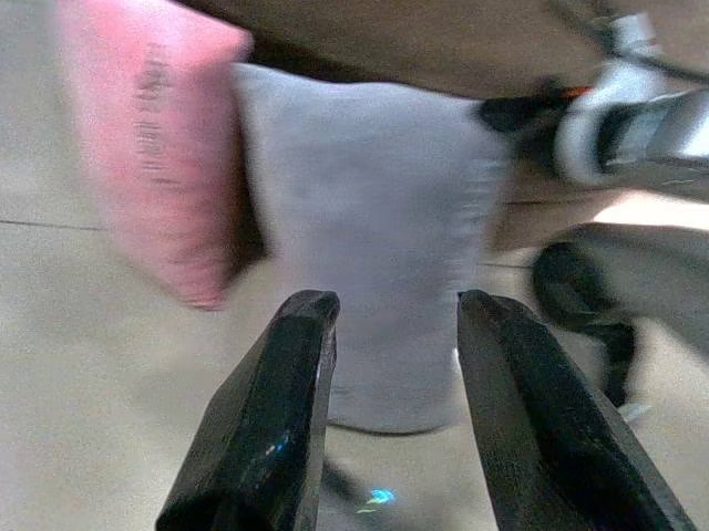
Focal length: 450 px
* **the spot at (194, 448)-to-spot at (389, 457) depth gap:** 49 cm
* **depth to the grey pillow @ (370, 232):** 38 cm
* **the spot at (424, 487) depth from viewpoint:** 54 cm
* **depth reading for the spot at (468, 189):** 37 cm
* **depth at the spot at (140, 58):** 40 cm
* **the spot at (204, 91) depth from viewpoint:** 40 cm
